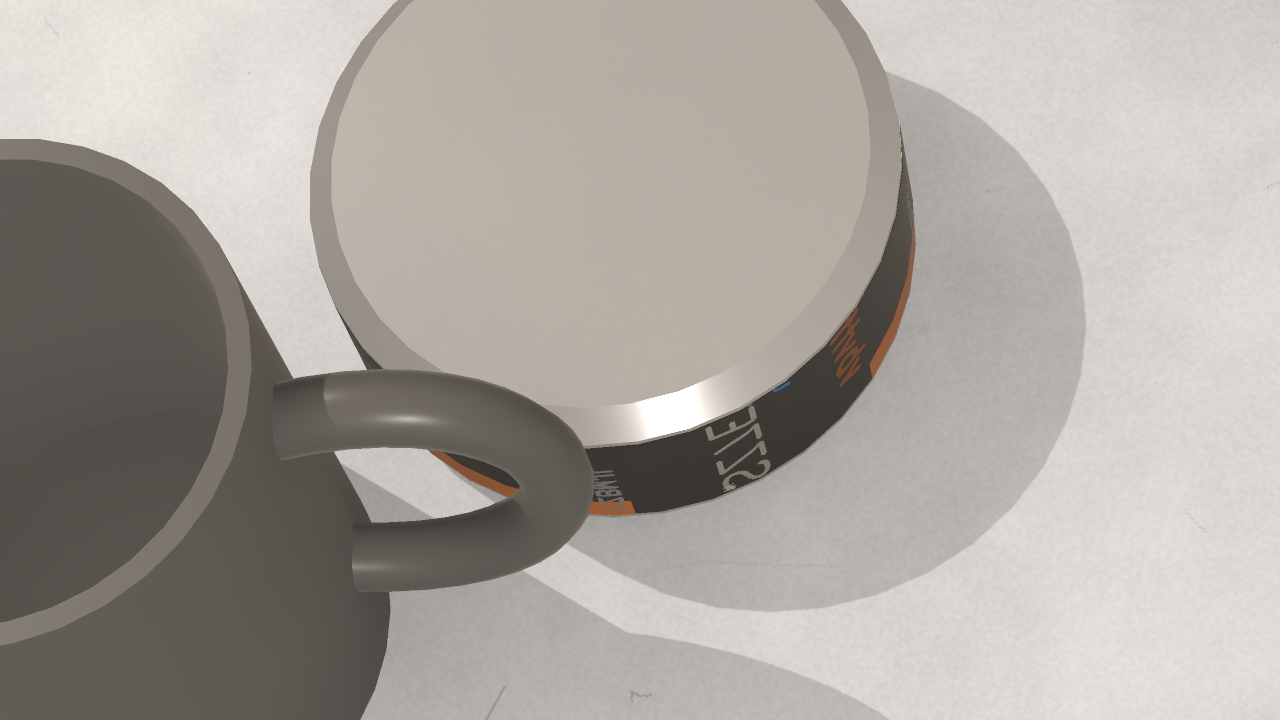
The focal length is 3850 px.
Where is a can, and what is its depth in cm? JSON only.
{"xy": [624, 224], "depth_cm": 53.8}
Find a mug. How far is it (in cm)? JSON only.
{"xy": [263, 503], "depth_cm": 48.8}
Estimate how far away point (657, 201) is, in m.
0.539
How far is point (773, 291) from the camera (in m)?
0.531
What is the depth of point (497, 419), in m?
0.490
